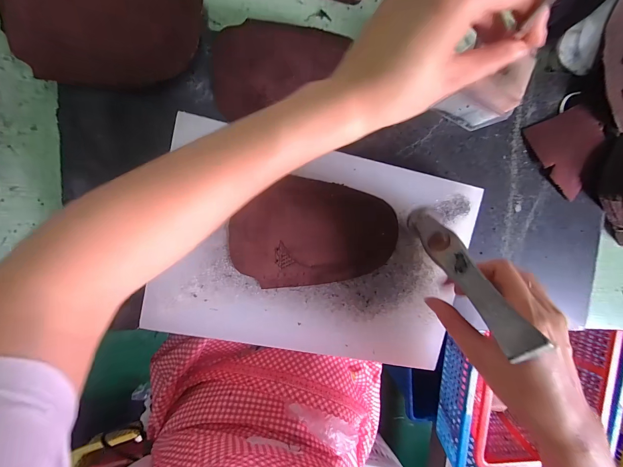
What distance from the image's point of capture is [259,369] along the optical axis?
0.364 m

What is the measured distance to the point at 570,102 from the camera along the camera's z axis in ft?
1.024

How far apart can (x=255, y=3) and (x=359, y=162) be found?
0.200m

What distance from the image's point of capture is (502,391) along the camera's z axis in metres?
0.215

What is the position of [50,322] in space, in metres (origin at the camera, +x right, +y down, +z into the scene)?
(-0.138, 0.047, 0.149)

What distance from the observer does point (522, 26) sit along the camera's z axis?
0.563ft

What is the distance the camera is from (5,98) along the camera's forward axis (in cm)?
26.9

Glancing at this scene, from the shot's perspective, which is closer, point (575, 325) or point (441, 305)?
point (441, 305)

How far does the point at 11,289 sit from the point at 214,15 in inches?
11.56

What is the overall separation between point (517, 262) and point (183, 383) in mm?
450

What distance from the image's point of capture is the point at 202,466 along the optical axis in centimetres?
23.6

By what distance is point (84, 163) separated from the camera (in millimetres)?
262

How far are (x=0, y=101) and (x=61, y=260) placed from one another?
247mm

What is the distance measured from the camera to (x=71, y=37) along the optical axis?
0.787ft

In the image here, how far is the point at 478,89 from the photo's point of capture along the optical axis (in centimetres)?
24.5

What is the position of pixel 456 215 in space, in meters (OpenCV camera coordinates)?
(0.146, -0.018, 0.284)

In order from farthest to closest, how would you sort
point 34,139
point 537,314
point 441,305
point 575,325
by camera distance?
point 575,325 → point 34,139 → point 441,305 → point 537,314

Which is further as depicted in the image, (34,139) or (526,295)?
(34,139)

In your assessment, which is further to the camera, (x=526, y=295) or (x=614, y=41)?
(x=614, y=41)

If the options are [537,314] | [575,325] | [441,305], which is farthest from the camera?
[575,325]

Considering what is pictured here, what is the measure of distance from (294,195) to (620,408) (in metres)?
0.853

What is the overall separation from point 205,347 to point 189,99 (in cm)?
29.7

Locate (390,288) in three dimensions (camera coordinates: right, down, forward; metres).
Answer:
(0.080, 0.056, 0.285)
